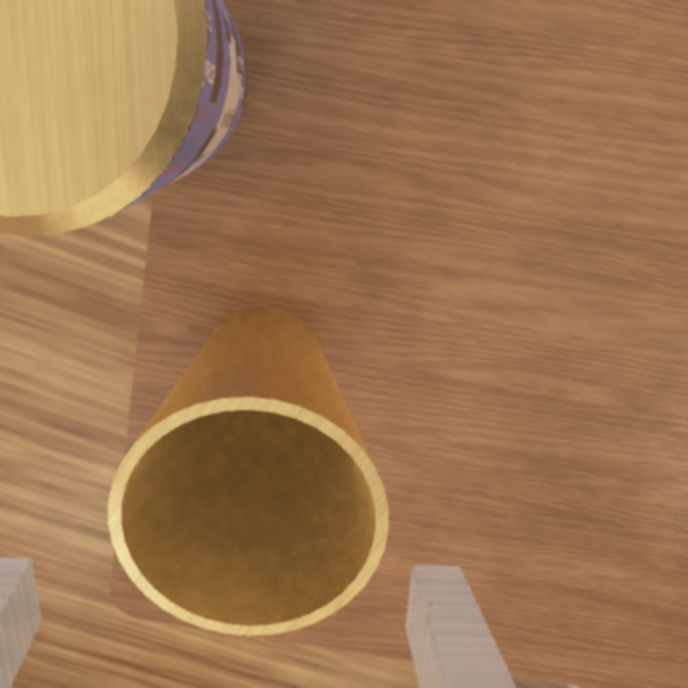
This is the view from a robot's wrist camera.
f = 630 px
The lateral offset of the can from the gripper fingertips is 2.8 centimeters left.
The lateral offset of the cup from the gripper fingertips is 0.2 centimeters right.
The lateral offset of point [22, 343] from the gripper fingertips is 9.0 centimeters left.
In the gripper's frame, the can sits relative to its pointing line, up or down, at 9.5 centimeters up.
